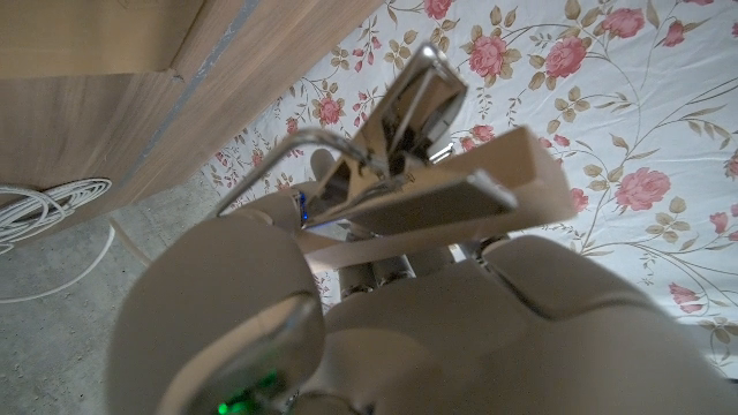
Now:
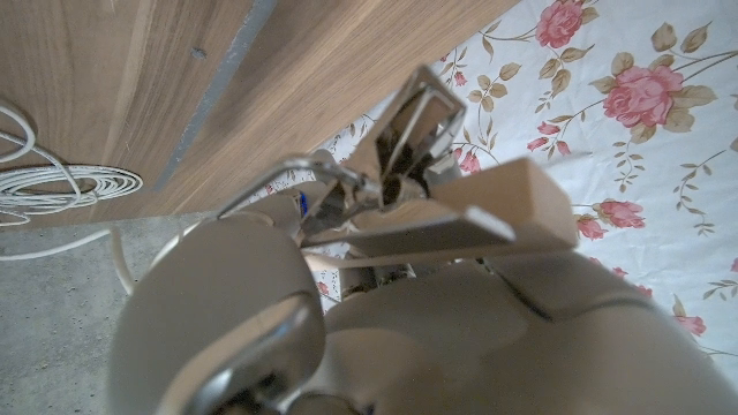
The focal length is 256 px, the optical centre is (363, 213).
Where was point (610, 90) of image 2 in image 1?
[471, 52]
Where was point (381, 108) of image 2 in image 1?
[315, 70]
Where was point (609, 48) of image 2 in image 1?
[468, 22]
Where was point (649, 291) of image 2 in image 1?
hidden
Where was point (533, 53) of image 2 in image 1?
[424, 23]
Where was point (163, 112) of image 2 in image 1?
[140, 124]
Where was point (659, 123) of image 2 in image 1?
[497, 74]
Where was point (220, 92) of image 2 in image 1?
[188, 97]
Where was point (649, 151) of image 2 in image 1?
[494, 92]
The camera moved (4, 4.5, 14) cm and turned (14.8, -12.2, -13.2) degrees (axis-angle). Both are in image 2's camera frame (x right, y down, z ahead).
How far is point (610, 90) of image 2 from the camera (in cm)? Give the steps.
In image 1: (471, 52)
Lens distortion: small, but non-square pixels can throw off triangulation
Depth by eye ≈ 28.8 cm
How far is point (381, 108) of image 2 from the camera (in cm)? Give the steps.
In image 1: (315, 70)
Lens distortion: small, but non-square pixels can throw off triangulation
Depth by eye ≈ 49.0 cm
